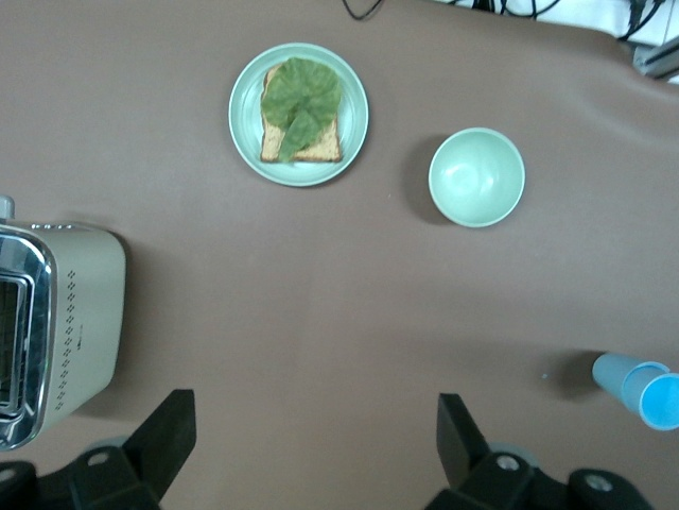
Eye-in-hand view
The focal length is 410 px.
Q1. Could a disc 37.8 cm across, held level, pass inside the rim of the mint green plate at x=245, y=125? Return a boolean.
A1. false

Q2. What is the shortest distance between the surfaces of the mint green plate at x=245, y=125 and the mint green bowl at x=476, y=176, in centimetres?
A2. 10.1 cm

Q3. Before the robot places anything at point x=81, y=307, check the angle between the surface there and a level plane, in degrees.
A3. 89 degrees

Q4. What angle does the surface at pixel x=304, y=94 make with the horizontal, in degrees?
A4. 4 degrees

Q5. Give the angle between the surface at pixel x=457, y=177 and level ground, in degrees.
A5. 4 degrees

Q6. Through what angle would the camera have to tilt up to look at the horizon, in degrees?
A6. 86 degrees

